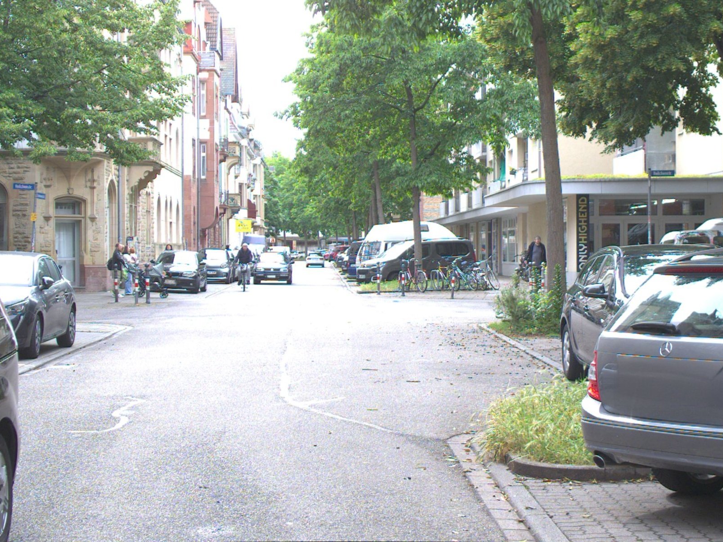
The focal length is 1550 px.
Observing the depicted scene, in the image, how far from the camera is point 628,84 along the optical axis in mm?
34414

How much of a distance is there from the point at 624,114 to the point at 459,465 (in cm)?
2747

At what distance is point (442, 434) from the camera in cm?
1221

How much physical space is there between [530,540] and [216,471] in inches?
119

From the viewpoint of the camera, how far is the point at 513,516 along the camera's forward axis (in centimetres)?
866

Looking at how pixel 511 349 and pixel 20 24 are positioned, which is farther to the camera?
pixel 20 24

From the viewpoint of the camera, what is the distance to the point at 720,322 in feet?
29.3

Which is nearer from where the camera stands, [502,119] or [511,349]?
[511,349]

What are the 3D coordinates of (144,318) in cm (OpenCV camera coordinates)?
(-454, 99, 3232)

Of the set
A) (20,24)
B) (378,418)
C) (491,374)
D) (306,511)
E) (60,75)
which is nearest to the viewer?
(306,511)

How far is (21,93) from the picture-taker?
38.5 m

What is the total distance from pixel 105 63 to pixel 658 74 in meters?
15.5

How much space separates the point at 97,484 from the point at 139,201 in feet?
150

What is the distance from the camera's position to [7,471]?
7.37 m

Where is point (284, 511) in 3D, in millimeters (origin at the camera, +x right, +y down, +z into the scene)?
(-439, 1358, 8793)

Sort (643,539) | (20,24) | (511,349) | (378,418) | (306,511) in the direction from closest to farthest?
(643,539), (306,511), (378,418), (511,349), (20,24)

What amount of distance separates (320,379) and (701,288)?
8.97 m

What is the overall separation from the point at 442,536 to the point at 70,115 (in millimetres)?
35494

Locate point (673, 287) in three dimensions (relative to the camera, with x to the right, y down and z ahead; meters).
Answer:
(1.68, 0.09, 8.37)

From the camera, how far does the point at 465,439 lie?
11.9 m

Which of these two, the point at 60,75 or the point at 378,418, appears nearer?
the point at 378,418

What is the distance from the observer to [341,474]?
34.1 ft

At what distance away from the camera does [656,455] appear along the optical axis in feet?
26.1
